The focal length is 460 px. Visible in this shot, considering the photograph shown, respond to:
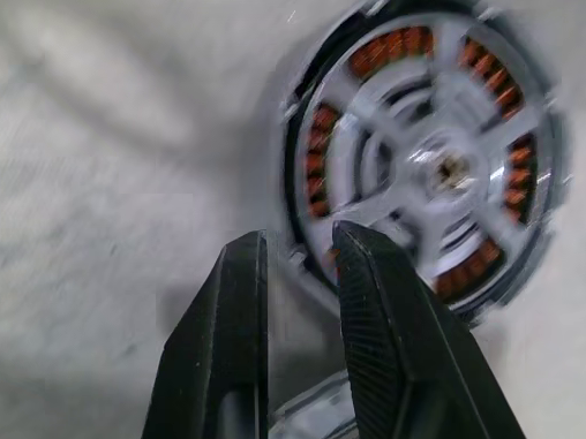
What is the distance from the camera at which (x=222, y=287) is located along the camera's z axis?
0.08 meters

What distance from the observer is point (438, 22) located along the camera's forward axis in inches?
4.89

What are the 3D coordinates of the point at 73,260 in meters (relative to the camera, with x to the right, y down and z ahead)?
(-0.054, 0.010, 0.108)

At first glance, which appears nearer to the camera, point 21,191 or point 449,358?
point 449,358

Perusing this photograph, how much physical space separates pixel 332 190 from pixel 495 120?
55mm

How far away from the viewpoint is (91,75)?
0.343ft

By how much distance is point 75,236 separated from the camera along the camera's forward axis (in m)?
0.11

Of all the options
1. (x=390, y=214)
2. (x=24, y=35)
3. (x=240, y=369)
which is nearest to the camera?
(x=240, y=369)

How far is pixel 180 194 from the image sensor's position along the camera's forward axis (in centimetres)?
11.7

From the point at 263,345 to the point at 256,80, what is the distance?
0.260 feet

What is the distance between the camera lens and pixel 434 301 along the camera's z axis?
0.243 feet

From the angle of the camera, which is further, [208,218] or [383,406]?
[208,218]

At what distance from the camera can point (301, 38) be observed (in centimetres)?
12.5

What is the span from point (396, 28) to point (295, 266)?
6.9 cm

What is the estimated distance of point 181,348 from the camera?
66 mm

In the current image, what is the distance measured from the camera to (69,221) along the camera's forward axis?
0.350ft

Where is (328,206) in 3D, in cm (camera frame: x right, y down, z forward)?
(0.9, -0.3, 12.1)

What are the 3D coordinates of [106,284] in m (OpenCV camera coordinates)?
(-0.047, 0.016, 0.112)

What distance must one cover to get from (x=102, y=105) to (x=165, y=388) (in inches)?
2.93

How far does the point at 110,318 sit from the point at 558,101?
16.9 cm

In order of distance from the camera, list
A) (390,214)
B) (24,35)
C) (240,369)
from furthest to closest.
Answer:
(390,214)
(24,35)
(240,369)

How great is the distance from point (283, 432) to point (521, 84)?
4.73 inches
